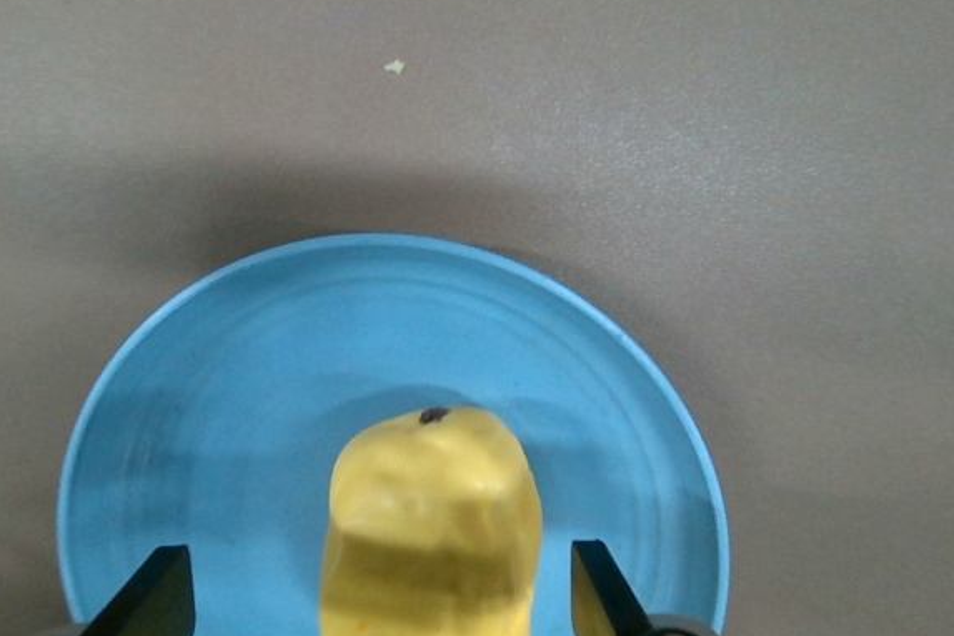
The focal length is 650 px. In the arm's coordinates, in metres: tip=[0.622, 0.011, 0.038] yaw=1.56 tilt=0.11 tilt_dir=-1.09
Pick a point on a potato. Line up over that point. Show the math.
Potato: pixel (430, 561)
Where the gripper would land: (382, 558)
Error right in the image: about 0.012 m
Error up in the image: about 0.004 m
Image right, in the arm's axes = (cos(yaw), sin(yaw)) = (cos(1.56), sin(1.56)) = (0.011, 1.000)
Image up, in the arm's axes = (-sin(yaw), cos(yaw)) = (-1.000, 0.011)
Move = error right * image right + error up * image up = 0.012 * (0.011, 1.000) + 0.004 * (-1.000, 0.011) = (-0.004, 0.012) m
Goal = tip + move = (0.622, 0.011) + (-0.004, 0.012) = (0.618, 0.023) m
Distance to move = sqrt((-0.004)^2 + 0.012^2) = 0.013 m
Lined up to begin with (within 0.02 m)? 0.013 < 0.02, so yes
